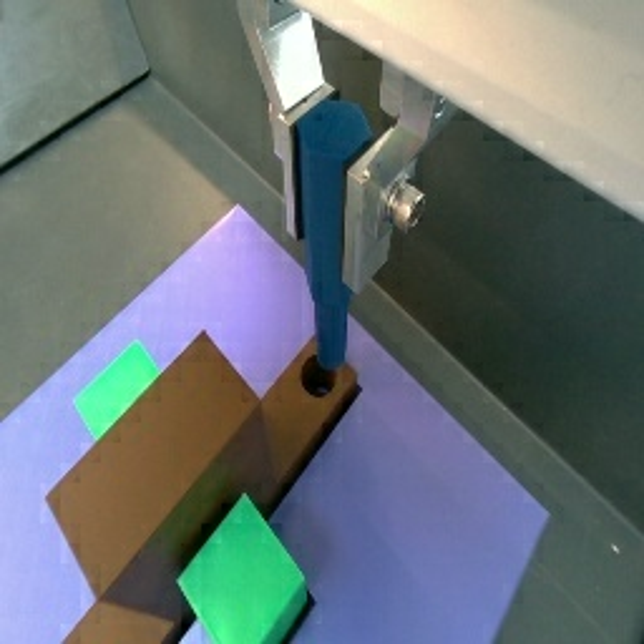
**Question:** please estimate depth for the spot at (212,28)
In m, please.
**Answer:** 0.327 meters

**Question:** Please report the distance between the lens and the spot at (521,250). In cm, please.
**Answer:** 22.4 centimeters

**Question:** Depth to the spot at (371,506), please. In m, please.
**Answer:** 0.190 meters

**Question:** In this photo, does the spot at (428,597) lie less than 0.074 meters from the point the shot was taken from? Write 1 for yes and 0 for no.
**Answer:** 0

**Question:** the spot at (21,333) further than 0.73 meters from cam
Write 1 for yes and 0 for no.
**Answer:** 0

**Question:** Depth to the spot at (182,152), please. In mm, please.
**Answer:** 379 millimeters

